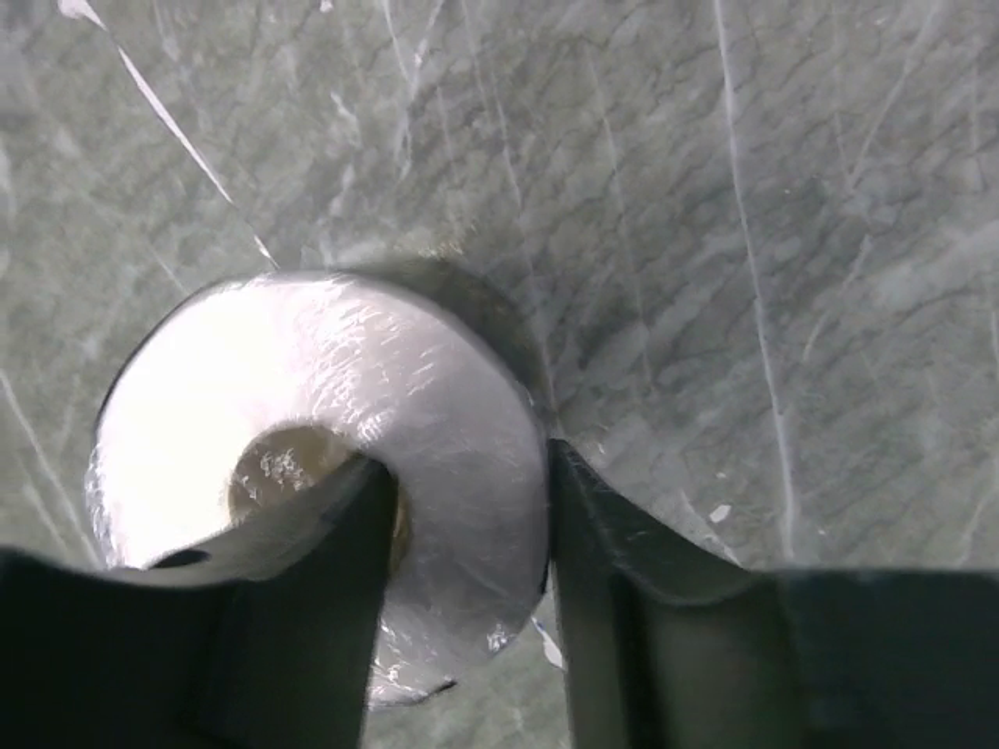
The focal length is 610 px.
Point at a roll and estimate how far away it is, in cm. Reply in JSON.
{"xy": [341, 362], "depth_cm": 12.2}
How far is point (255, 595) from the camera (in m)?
0.06
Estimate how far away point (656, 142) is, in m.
0.20
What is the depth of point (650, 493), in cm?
22.9
